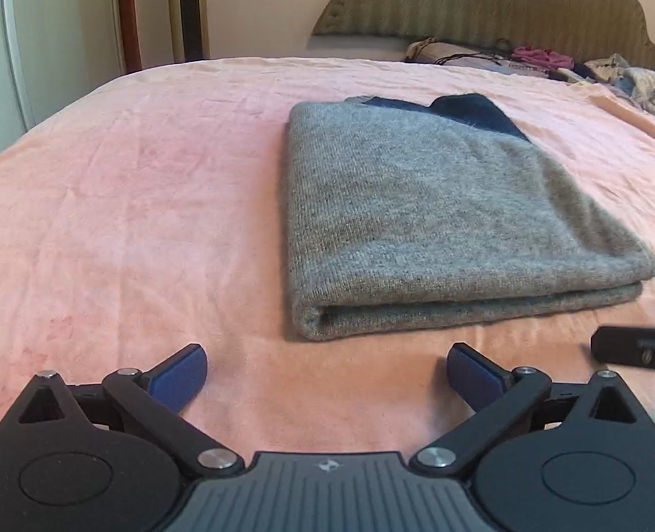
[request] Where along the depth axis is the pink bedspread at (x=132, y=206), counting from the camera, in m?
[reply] 0.23 metres
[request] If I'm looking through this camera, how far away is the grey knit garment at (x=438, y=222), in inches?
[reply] 7 inches
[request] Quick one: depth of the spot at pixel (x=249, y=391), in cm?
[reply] 14 centimetres
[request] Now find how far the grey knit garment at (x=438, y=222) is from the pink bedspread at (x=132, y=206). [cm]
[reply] 20 centimetres
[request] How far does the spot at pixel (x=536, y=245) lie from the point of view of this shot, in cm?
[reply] 17 centimetres
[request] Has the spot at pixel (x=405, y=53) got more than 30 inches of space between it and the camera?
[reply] Yes
